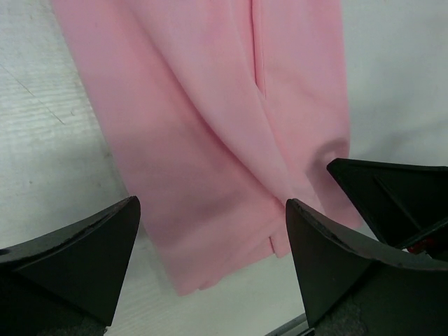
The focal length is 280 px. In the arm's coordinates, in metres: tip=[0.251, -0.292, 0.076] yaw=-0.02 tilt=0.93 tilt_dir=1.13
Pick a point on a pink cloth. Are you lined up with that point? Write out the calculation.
Pink cloth: at (218, 96)
Going straight down, the gripper lands at: (179, 190)
Gap right in the image: about 0.027 m
Gap up in the image: about 0.069 m
Image right, in the arm's axes = (cos(yaw), sin(yaw)) = (cos(-0.02), sin(-0.02)) = (1.000, -0.020)
Image up, in the arm's axes = (-sin(yaw), cos(yaw)) = (0.020, 1.000)
Move = gap right * image right + gap up * image up = 0.027 * (1.000, -0.020) + 0.069 * (0.020, 1.000) = (0.028, 0.068) m
Goal = tip + move = (0.251, -0.292) + (0.028, 0.068) = (0.279, -0.224) m
Distance to move = sqrt(0.028^2 + 0.068^2) = 0.074 m
Lined up (within 0.02 m)? 0.074 >= 0.02, so no
